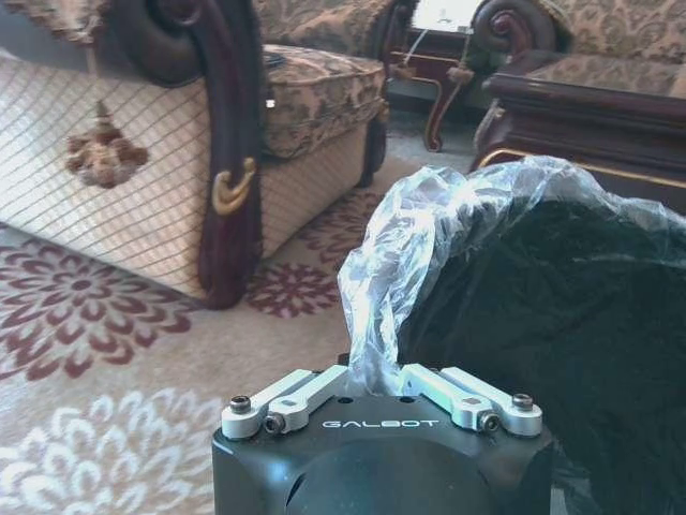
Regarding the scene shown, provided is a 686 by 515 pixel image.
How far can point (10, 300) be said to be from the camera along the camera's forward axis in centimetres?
86.5

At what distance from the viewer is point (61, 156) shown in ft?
2.608

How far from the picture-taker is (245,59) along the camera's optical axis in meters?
0.705

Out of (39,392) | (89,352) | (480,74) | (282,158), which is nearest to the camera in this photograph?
(39,392)

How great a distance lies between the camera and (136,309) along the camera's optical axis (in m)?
0.879

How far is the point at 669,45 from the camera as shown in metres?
1.831

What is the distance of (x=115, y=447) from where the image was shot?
614mm

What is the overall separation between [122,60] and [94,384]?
0.514 metres

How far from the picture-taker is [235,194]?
0.776 meters

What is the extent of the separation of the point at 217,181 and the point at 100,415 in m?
0.424

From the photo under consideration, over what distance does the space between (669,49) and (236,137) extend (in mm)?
2072

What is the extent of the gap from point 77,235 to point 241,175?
389 mm

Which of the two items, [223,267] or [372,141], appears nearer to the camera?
[223,267]

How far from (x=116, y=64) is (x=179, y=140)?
183 mm

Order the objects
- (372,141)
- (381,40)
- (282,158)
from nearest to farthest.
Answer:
1. (282,158)
2. (381,40)
3. (372,141)

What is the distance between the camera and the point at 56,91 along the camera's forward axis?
76.9 centimetres

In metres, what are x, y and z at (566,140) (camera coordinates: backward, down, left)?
(-0.595, -0.175, -0.315)

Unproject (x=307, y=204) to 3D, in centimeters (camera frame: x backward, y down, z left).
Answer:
(-112.2, -15.6, 9.9)

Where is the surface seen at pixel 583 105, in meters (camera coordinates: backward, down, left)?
(-0.544, -0.205, -0.311)

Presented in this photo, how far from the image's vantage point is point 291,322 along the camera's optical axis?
88.8 cm

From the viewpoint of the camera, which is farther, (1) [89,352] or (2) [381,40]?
(2) [381,40]

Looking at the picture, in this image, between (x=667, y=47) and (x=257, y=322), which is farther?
(x=667, y=47)

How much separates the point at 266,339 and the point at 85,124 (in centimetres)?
51.6
